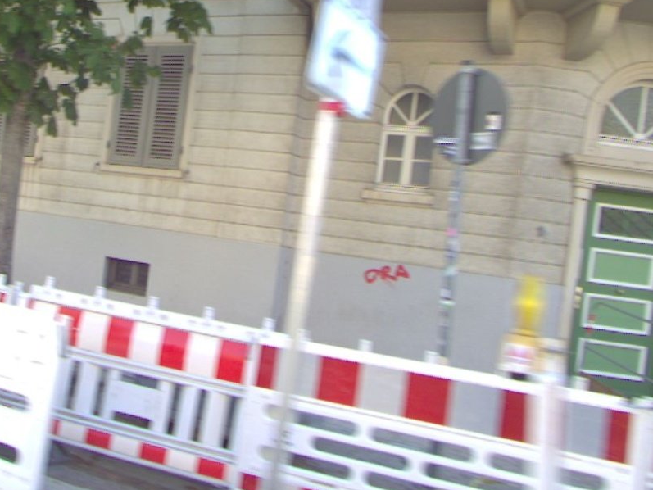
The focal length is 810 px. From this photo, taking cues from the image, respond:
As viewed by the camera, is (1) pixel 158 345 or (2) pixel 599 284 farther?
(2) pixel 599 284

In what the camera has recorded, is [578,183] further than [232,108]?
No

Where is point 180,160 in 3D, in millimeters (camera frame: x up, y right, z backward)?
(1120, -2005, -10951)

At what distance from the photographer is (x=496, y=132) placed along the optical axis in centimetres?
525

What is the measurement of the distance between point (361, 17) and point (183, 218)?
7.93 metres

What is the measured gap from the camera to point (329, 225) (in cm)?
1047

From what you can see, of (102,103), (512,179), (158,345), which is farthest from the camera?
(102,103)

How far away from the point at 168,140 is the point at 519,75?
14.8 ft

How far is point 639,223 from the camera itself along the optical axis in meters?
10.3

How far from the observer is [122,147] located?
37.0 ft

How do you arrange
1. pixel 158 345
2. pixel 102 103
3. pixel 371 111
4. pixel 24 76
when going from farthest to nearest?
pixel 102 103
pixel 24 76
pixel 158 345
pixel 371 111

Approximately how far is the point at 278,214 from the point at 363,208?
1.05 meters

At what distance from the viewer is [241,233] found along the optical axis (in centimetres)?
1062

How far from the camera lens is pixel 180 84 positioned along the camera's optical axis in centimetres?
1100

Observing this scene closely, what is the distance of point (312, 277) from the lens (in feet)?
34.5

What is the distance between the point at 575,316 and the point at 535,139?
204cm

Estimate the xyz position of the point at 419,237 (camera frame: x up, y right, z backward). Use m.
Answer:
(0.10, 1.06, -10.12)

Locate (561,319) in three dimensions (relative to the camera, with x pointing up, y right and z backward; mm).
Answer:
(-805, 2562, -9879)

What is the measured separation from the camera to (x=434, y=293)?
10.0 m

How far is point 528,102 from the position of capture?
32.1ft

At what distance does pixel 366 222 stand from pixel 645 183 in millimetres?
3046

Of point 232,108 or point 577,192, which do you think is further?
point 232,108

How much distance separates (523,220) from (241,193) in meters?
3.41
